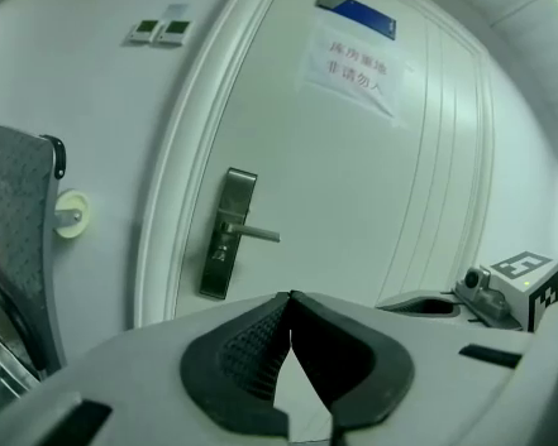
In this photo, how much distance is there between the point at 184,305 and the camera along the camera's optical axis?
48.7 cm

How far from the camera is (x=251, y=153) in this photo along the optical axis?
1.446 feet

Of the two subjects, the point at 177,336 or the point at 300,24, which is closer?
the point at 177,336

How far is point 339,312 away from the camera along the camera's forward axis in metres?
0.089

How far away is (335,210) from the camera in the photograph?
48.5cm

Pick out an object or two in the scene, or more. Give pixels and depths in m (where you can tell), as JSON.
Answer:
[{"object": "paper notice", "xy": [352, 71], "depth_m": 0.421}, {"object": "blue plate", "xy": [354, 14]}]

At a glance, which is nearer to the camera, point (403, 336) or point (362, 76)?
point (403, 336)

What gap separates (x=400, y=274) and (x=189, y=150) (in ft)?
2.279

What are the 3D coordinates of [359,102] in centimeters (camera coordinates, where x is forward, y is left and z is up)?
(44.1, -22.6, 32.7)

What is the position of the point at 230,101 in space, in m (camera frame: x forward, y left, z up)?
(0.413, 0.122, 0.301)

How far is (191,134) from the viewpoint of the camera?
403 mm

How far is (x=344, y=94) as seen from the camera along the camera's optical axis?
433mm

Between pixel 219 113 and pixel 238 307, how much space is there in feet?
1.517

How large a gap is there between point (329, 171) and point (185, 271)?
45.5 cm

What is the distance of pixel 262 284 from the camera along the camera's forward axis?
1.634ft

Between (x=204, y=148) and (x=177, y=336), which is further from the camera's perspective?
(x=204, y=148)

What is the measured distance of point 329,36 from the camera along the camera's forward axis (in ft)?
1.295

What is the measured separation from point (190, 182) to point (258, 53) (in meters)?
0.392
